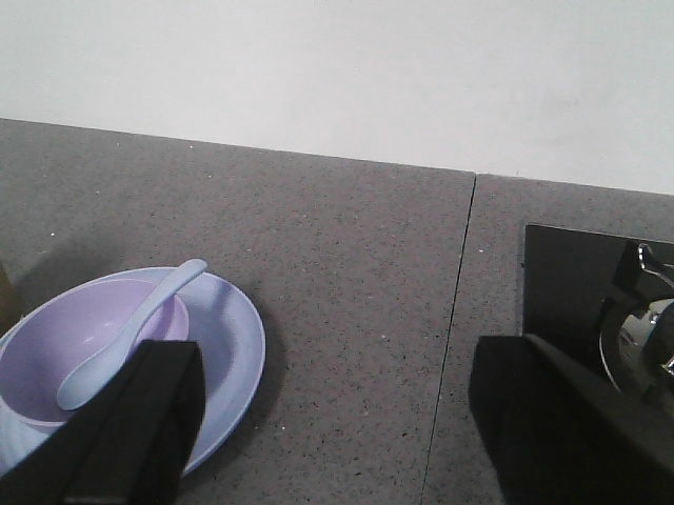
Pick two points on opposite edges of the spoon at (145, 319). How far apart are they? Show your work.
True span ≈ 15.5 cm
Edges: (59, 406), (203, 262)
Apparent span = √((203 − 59)² + (406 − 262)²) = 204 px
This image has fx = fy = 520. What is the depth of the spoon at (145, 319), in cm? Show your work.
Depth = focal length × true span / apparent span = 520 × 15.5 / 204 = 39.5 cm
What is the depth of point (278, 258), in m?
0.545
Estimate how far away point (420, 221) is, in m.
0.587
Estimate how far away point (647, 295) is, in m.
0.453
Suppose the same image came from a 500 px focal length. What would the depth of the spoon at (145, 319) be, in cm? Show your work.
Depth = focal length × true span / apparent span = 500 × 15.5 / 204 = 38.0 cm
